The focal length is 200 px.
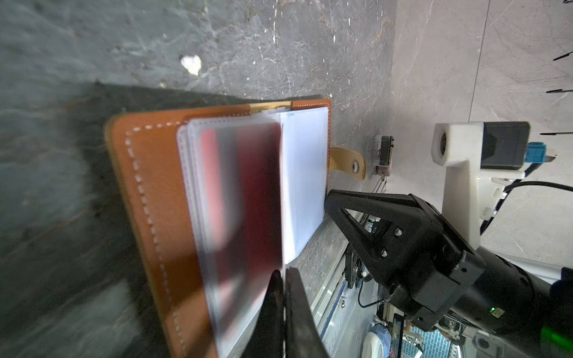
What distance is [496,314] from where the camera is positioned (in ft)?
0.486

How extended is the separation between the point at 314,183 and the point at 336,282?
0.184 meters

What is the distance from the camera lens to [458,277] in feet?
0.436

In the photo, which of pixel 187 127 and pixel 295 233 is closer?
pixel 187 127

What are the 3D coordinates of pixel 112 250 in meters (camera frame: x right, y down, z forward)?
(-0.053, 0.024, 0.062)

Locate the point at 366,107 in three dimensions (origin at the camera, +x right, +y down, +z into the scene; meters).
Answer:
(0.127, -0.091, 0.317)

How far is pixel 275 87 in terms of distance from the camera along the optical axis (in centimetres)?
12.1

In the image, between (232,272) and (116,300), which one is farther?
(232,272)

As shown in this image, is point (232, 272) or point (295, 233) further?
point (295, 233)

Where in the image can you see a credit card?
[245, 191]

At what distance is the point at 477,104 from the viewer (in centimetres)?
48.4

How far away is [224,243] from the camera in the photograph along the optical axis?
8.7cm

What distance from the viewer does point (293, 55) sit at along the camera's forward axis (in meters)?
0.133

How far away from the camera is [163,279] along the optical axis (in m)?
0.067

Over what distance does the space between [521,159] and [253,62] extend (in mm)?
184

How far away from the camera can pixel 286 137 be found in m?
0.119

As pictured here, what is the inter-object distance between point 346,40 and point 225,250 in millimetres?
226

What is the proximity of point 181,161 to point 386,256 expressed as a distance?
6.89 inches
